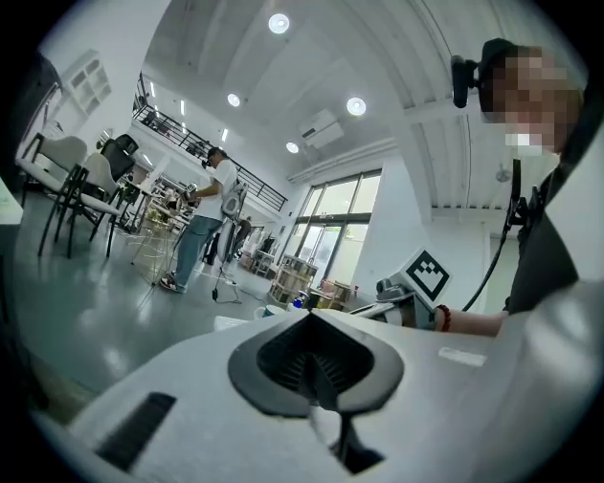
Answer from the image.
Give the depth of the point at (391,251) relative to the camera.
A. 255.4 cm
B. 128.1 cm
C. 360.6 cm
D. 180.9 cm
A. 255.4 cm
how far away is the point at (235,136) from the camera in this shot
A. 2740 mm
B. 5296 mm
B. 5296 mm
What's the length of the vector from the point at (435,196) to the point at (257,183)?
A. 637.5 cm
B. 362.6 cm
A. 637.5 cm
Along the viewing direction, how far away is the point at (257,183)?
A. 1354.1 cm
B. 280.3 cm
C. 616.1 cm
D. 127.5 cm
C. 616.1 cm
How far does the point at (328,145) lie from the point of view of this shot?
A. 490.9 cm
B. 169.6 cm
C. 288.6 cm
A. 490.9 cm
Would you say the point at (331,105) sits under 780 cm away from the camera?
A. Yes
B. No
A. Yes
